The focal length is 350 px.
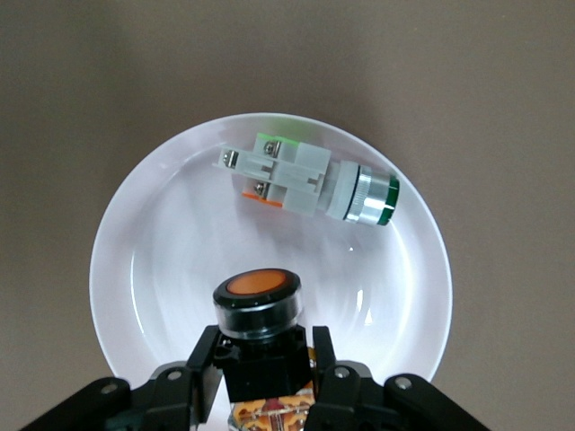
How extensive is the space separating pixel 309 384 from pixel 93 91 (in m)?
0.185

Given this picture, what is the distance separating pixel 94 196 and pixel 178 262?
0.198 feet

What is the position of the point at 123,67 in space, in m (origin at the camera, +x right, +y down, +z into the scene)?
(-0.090, -0.081, 0.186)

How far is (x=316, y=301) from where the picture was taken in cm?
19.1

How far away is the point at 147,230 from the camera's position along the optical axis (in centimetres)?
19.2

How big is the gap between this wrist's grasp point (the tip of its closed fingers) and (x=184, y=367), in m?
0.051

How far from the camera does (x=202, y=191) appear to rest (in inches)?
7.41

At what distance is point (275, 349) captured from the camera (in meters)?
0.131

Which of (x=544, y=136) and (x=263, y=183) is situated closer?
(x=263, y=183)

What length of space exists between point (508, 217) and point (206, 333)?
0.526ft

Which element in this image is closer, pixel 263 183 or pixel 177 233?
pixel 263 183

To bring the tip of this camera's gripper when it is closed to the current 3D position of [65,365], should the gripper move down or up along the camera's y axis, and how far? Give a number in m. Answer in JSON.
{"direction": "down", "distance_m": 0.030}

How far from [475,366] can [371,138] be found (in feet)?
0.449

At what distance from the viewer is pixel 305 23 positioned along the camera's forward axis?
0.176 metres

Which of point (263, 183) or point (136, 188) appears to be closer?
point (263, 183)

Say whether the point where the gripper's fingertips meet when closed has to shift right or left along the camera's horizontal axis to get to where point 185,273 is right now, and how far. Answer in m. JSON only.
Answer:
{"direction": "left", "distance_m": 0.048}

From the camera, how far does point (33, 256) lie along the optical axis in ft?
0.662

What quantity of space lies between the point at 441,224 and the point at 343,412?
0.124 metres

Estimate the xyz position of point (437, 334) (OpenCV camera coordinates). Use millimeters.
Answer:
(74, 59, 173)

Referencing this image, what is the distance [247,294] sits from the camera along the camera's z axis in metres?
0.130

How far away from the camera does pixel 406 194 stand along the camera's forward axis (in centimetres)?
16.5

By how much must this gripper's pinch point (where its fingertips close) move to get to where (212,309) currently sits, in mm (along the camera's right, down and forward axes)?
(-33, -8, 32)

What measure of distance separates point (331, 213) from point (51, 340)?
0.185m

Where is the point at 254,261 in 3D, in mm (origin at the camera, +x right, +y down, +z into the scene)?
(-19, 25, 191)

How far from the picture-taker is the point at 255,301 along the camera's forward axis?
0.125 meters
